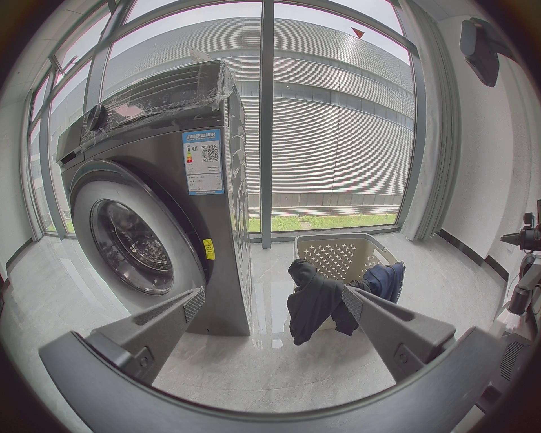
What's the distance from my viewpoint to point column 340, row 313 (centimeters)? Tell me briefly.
38.5 centimetres or so.
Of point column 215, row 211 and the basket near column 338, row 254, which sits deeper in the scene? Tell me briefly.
The basket near column 338, row 254, by depth.
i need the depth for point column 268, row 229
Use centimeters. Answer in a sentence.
The depth is 102.8 centimetres.
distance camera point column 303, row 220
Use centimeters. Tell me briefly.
Approximately 122.0 centimetres.
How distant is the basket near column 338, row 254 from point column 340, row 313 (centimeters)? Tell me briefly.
roughly 30.0 centimetres
